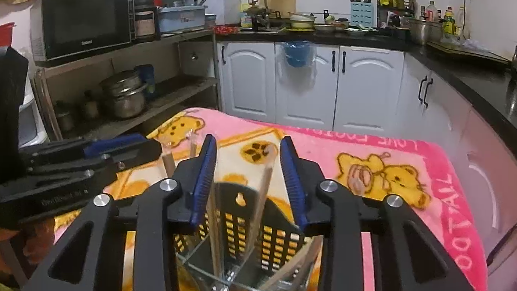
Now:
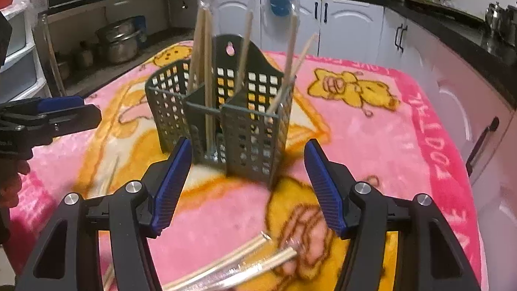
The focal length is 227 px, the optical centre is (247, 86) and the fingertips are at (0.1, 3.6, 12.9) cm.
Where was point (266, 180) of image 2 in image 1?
out of view
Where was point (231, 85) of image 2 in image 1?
[243, 237]
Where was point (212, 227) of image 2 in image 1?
out of view
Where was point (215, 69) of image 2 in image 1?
[222, 213]
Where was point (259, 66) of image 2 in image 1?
[275, 223]
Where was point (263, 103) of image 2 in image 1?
[278, 258]
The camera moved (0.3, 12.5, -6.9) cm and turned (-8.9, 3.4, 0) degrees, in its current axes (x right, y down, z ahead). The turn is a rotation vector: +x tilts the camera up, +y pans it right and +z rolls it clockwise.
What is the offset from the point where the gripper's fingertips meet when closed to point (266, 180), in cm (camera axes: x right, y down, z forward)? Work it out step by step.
In image 1: out of view, so can't triangulate
Depth by eye ≈ 25.8 cm
Right of the camera ≈ 2.3 cm
Down from the camera ≈ 11.4 cm
From the fingertips = (right, down, depth) - fingertips = (2.3, 11.4, 25.8) - (0.1, 3.6, 12.9) = (2.2, 7.8, 12.9) cm
Between the fingers? no
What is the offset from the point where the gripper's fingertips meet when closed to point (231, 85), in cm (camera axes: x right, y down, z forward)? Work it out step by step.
In image 1: (243, 237)
Lens distortion: too large to triangulate
Depth by eye ≈ 30.5 cm
Right of the camera = (x - centre x) * depth / focal length = (231 - 247) * 30.5 / 227 = -2.1 cm
Down from the camera = (y - centre y) * depth / focal length = (85 - 86) * 30.5 / 227 = -0.1 cm
From the fingertips = (right, down, depth) - fingertips = (-2.1, -0.1, 30.5) - (0.1, 3.6, 12.9) = (-2.2, -3.7, 17.6) cm
Between the fingers? no
